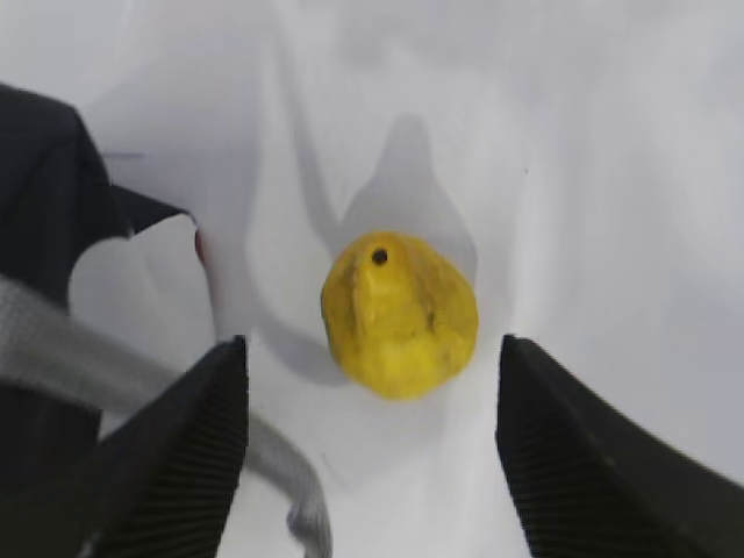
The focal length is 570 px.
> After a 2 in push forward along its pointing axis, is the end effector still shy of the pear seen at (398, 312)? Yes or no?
yes
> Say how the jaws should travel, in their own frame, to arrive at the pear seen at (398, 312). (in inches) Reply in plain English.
The gripper should go 0.5 in right, 1.3 in down and 3.4 in forward.
